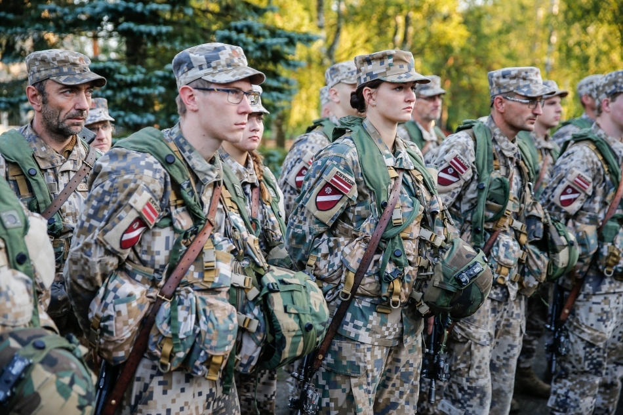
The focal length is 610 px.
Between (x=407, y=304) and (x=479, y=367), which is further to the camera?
(x=479, y=367)

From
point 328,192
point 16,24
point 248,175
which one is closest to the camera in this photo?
point 328,192

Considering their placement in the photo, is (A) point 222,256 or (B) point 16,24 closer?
(A) point 222,256

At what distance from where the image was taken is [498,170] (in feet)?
16.5

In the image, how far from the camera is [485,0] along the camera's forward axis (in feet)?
85.8

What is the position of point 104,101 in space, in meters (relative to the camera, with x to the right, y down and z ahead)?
(-2.07, -1.06, 6.14)

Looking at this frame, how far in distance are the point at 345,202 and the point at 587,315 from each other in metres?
2.92

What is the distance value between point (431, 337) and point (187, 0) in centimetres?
695

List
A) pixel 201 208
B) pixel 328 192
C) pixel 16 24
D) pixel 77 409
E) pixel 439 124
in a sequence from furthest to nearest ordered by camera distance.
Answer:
pixel 439 124 → pixel 16 24 → pixel 328 192 → pixel 201 208 → pixel 77 409

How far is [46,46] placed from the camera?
30.7ft

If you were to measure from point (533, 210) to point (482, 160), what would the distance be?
69 centimetres

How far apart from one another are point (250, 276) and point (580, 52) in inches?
622

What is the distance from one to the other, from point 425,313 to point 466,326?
3.01 ft

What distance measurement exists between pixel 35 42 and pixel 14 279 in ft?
27.0

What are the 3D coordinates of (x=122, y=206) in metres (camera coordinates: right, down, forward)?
(-0.87, -0.01, 2.83)

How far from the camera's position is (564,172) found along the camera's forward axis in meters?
5.46

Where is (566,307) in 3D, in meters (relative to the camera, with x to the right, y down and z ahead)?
(2.30, 0.90, 5.52)

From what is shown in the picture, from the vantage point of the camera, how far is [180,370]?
2998 millimetres

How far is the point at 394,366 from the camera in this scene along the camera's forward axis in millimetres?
4070

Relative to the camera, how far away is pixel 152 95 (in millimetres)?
9812

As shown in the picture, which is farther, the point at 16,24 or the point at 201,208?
the point at 16,24

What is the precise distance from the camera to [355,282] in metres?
3.87

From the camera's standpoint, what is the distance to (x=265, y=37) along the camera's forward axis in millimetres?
9805
